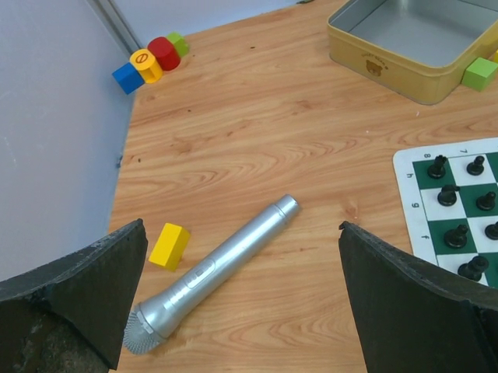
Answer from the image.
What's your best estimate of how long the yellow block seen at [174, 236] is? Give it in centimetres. 5.0 cm
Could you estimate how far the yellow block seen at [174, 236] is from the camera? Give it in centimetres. 39.7 cm
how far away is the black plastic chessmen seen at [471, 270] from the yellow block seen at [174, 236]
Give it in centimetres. 30.0 cm
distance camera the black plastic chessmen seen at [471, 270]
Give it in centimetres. 29.0 cm
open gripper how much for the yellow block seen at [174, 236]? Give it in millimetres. 33 mm
